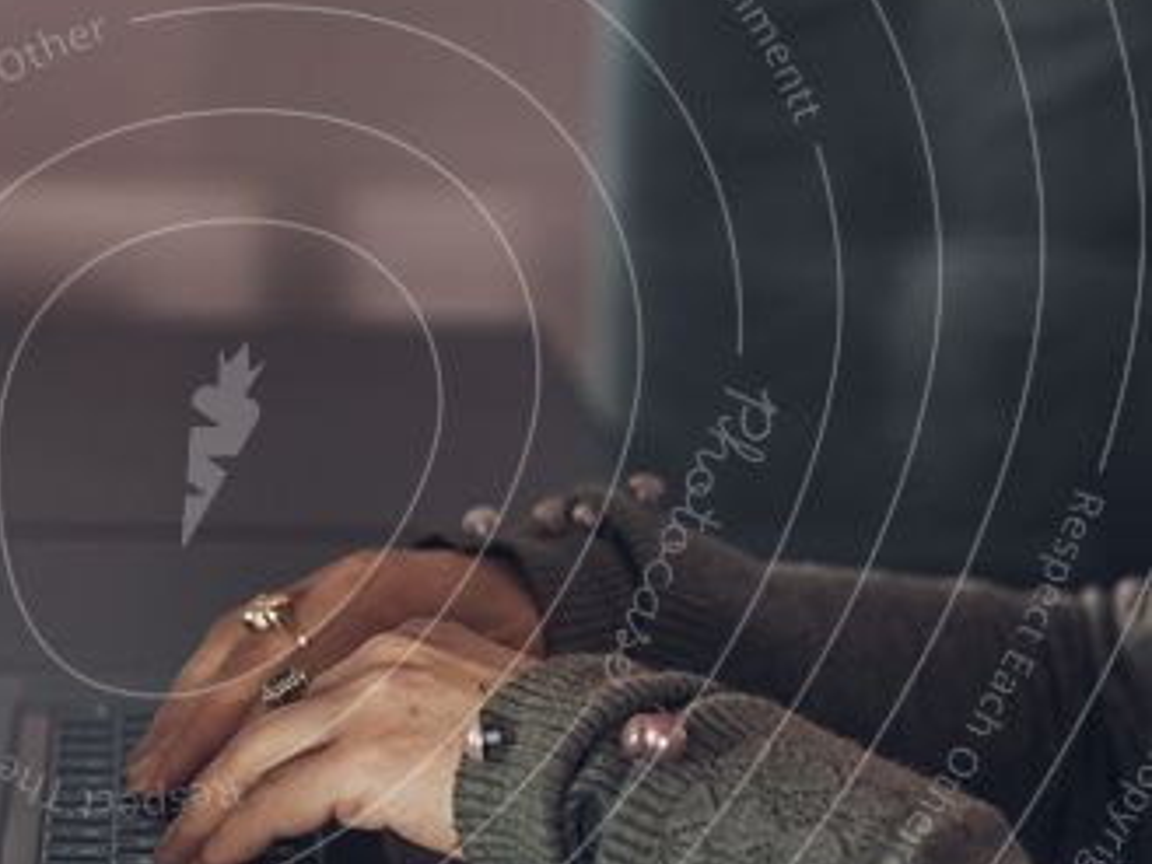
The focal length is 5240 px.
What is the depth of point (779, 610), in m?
1.32
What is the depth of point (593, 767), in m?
1.11
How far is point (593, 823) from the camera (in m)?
1.11
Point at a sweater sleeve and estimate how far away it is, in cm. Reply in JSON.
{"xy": [884, 659], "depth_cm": 131.9}
